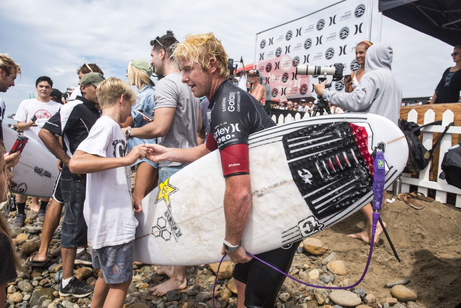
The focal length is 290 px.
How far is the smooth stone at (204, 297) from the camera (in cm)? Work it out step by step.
Endpoints: (195, 297), (212, 296)
Real span ≈ 15.0 cm
Span in the image = √((212 − 195)² + (297 − 296)²) = 17 px
Distance from the camera = focal length × real span / span in the image = 290 × 15.0 / 17 = 255.9 cm
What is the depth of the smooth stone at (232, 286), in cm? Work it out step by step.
Endpoints: (231, 277), (235, 293)
Real span ≈ 15.7 cm
Span in the image = √((235 − 231)² + (293 − 277)²) = 16 px
Distance from the camera = focal length × real span / span in the image = 290 × 15.7 / 16 = 284.6 cm
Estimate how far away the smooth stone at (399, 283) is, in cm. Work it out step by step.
Endpoints: (384, 286), (410, 280)
Real span ≈ 24.3 cm
Span in the image = √((410 − 384)² + (286 − 280)²) = 27 px
Distance from the camera = focal length × real span / span in the image = 290 × 24.3 / 27 = 261.0 cm
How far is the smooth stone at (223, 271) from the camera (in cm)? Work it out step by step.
Endpoints: (208, 267), (233, 267)
Real span ≈ 24.5 cm
Span in the image = 233 − 208 = 25 px
Distance from the camera = focal length × real span / span in the image = 290 × 24.5 / 25 = 284.2 cm
